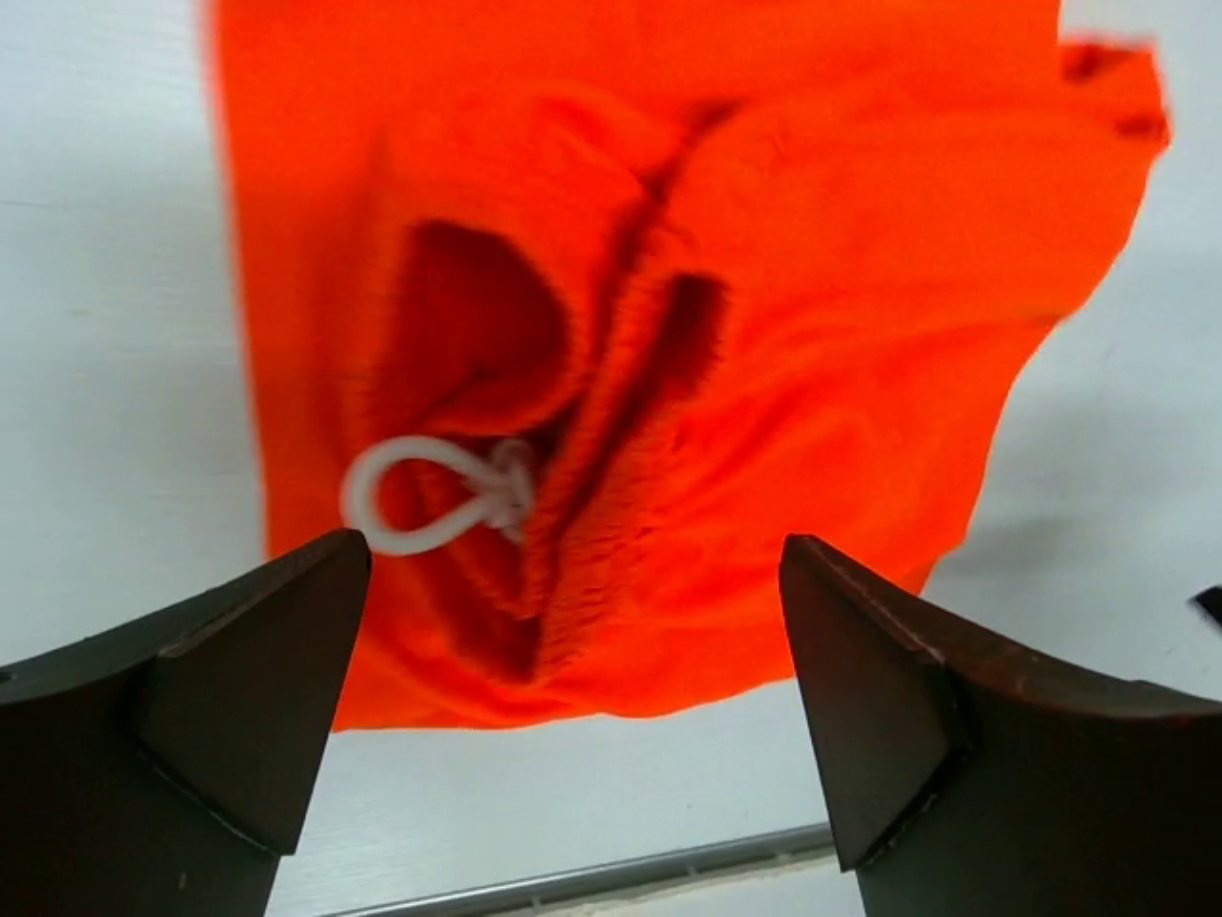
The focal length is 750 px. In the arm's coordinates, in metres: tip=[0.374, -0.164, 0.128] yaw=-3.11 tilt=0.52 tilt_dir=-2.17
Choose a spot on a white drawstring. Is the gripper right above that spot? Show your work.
White drawstring: pixel (503, 486)
Spot straight below the gripper: (494, 405)
Offset right in the image ≈ 0.000 m
Offset up in the image ≈ -0.024 m
Image right, in the arm's axes = (cos(yaw), sin(yaw)) = (cos(-3.11), sin(-3.11)) = (-1.000, -0.032)
Image up, in the arm's axes = (-sin(yaw), cos(yaw)) = (0.032, -1.000)
Move = offset right * image right + offset up * image up = 0.000 * (-1.000, -0.032) + (-0.024) * (0.032, -1.000) = (-0.001, 0.024) m
New position = tip + move = (0.374, -0.164) + (-0.001, 0.024) = (0.373, -0.140) m
Length of the move = sqrt((-0.001)^2 + 0.024^2) = 0.024 m
Lined up (within 0.02 m)? 0.024 >= 0.02, so no
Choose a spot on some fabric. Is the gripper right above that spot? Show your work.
Fabric: pixel (774, 167)
Spot straight below the gripper: (494, 405)
Offset right in the image ≈ 0.094 m
Offset up in the image ≈ 0.060 m
Image right, in the arm's axes = (cos(yaw), sin(yaw)) = (cos(-3.11), sin(-3.11)) = (-1.000, -0.032)
Image up, in the arm's axes = (-sin(yaw), cos(yaw)) = (0.032, -1.000)
Move = offset right * image right + offset up * image up = 0.094 * (-1.000, -0.032) + 0.060 * (0.032, -1.000) = (-0.092, -0.063) m
New position = tip + move = (0.374, -0.164) + (-0.092, -0.063) = (0.282, -0.227) m
Length of the move = sqrt((-0.092)^2 + (-0.063)^2) = 0.112 m
Lined up (within 0.02 m)? 0.112 >= 0.02, so no
